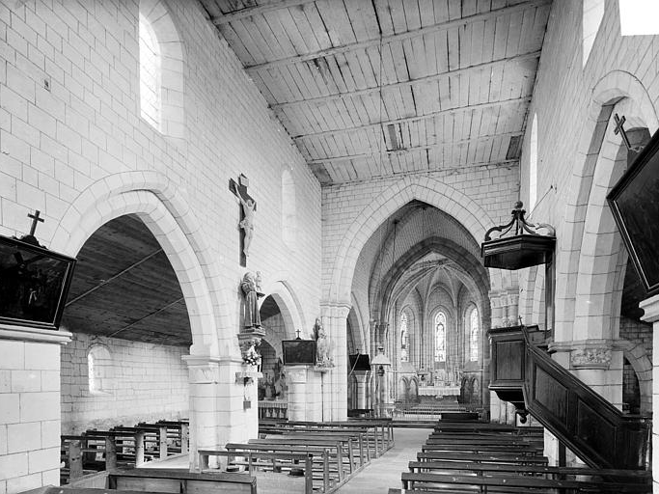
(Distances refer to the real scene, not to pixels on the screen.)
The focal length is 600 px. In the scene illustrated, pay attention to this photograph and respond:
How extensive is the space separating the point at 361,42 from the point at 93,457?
9.08 meters

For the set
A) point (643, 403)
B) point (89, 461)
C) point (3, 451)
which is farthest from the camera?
point (643, 403)

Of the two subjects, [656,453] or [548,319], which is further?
[548,319]

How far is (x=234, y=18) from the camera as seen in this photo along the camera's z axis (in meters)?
9.86

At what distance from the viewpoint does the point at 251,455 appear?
763 centimetres

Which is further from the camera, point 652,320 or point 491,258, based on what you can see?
point 491,258

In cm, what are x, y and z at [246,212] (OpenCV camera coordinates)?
(-152, -63, 1099)

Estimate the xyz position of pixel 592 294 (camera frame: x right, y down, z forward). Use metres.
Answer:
(3.28, 0.59, 7.46)

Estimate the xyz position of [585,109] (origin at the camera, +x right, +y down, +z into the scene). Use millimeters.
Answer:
(2813, -1513, 6591)

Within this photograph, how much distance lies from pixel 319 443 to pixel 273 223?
203 inches

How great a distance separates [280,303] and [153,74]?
21.6 feet

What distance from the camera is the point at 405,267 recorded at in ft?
76.4

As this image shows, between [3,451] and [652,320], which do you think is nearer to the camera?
[652,320]

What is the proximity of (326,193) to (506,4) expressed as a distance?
26.7ft

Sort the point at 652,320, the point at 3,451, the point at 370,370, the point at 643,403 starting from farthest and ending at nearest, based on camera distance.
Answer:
the point at 370,370, the point at 643,403, the point at 3,451, the point at 652,320

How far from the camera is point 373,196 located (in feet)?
53.3

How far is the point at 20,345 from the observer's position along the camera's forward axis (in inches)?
207

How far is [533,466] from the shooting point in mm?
6123

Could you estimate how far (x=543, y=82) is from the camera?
34.1 ft

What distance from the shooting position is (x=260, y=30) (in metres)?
10.2

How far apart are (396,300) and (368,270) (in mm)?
8253

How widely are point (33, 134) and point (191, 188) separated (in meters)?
3.32

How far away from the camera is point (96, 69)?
22.3ft
